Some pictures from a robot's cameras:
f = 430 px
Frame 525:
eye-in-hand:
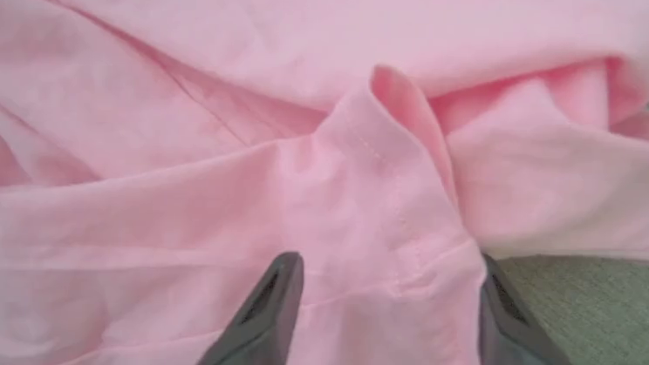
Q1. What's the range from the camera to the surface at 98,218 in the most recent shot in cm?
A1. Approx. 13.5 cm

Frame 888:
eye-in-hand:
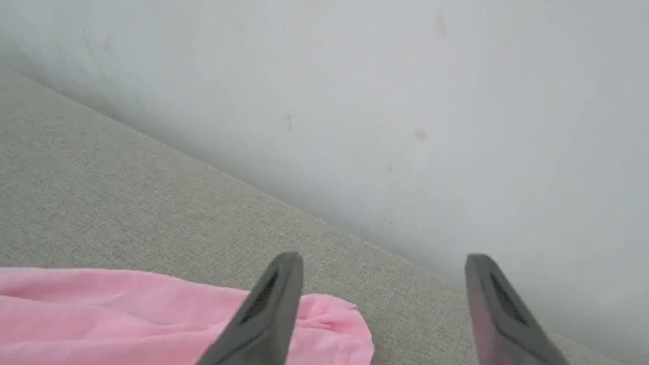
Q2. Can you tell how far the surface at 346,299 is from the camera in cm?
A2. Approx. 29.5 cm

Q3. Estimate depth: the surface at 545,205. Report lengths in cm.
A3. Approx. 32.8 cm

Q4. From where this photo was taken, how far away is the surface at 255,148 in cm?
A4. Approx. 45.4 cm

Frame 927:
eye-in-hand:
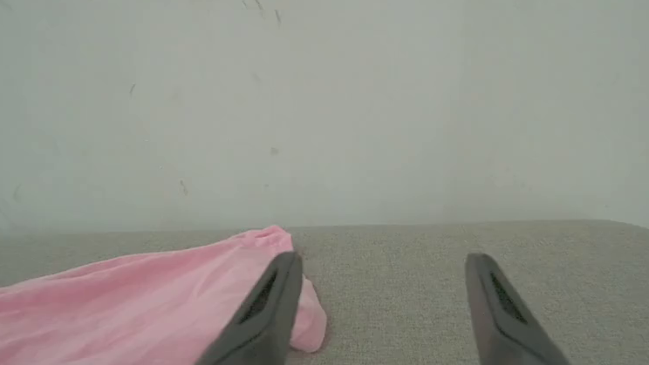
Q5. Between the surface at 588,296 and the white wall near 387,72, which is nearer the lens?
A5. The surface at 588,296

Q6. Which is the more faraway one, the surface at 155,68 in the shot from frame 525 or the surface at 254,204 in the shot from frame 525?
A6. The surface at 155,68 in the shot from frame 525

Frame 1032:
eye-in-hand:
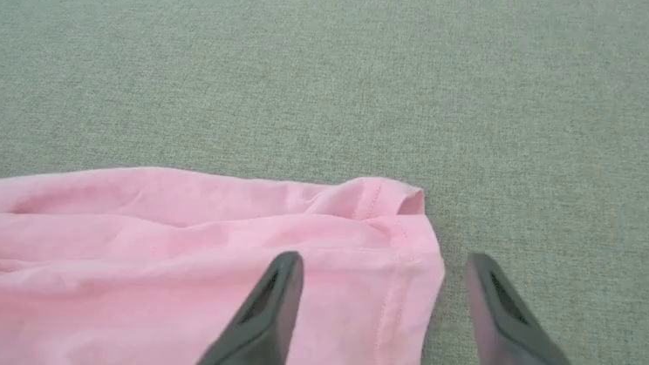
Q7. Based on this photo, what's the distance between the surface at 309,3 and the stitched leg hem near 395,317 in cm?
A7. Approx. 24.2 cm

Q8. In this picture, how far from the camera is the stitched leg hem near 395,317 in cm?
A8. Approx. 16.4 cm

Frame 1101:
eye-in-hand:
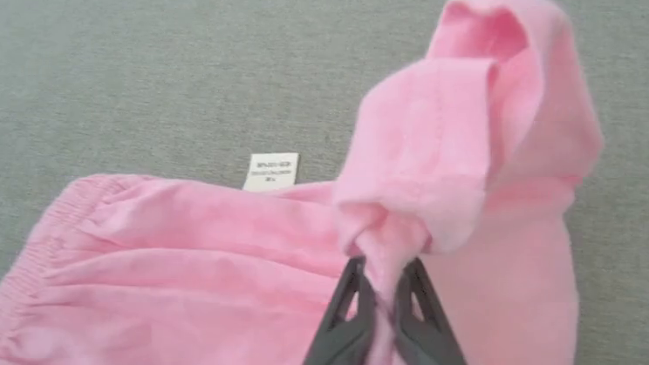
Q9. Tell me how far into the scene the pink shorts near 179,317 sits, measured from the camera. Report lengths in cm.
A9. Approx. 16.7 cm

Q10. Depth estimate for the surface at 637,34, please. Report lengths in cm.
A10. Approx. 21.2 cm

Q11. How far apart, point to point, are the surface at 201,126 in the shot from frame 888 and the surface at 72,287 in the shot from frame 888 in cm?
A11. Approx. 24.2 cm

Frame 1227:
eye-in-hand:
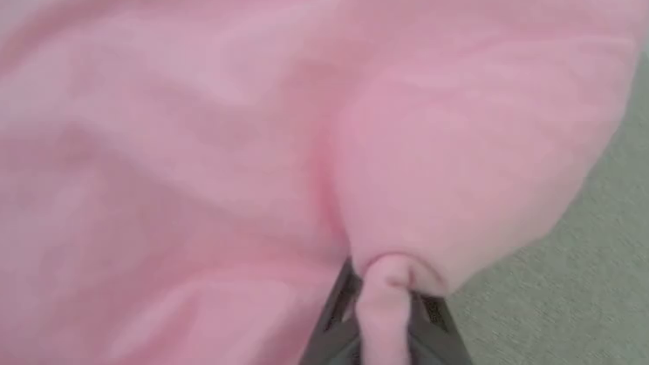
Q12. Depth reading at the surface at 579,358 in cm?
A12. Approx. 19.8 cm

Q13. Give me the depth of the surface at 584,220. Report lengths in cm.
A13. Approx. 21.9 cm

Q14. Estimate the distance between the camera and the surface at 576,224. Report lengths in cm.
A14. Approx. 21.6 cm

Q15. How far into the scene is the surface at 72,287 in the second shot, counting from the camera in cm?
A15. Approx. 26.7 cm

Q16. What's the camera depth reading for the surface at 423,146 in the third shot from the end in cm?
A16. Approx. 22.5 cm

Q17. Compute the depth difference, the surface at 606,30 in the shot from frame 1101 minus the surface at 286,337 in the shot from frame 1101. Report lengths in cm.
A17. Approx. 6.2 cm

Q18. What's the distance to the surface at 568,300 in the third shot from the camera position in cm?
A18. Approx. 30.9 cm

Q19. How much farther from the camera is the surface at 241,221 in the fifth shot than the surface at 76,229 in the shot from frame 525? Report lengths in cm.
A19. 5.1 cm

